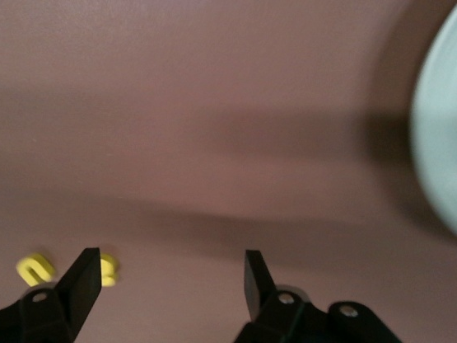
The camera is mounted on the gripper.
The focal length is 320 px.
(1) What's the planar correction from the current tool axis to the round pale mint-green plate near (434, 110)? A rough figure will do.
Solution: 145 mm to the right, 78 mm up
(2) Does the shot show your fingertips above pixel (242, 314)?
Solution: Yes
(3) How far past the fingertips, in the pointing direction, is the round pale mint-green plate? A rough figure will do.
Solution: About 21 mm
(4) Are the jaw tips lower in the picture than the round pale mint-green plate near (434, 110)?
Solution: Yes
